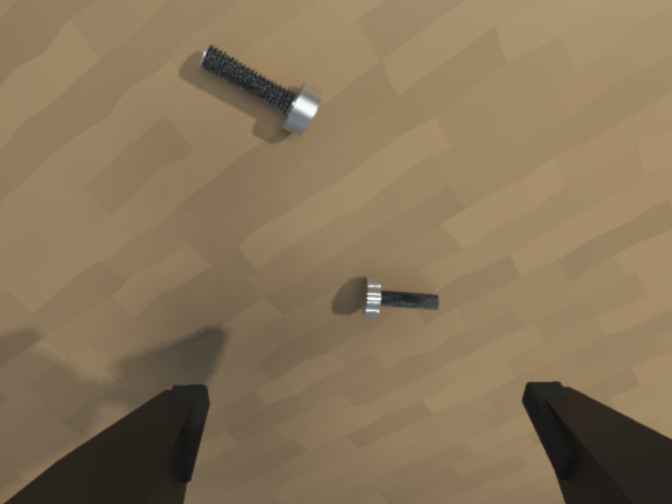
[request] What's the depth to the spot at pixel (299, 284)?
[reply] 0.238 metres
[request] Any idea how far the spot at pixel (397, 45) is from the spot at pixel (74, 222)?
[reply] 0.160 metres
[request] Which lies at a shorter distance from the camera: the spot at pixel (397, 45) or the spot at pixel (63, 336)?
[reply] the spot at pixel (397, 45)
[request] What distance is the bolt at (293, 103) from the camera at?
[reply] 0.180 metres
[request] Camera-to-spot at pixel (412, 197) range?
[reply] 0.216 metres
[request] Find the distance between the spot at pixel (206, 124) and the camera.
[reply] 0.196 metres
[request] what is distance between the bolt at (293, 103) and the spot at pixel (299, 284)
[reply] 0.092 metres
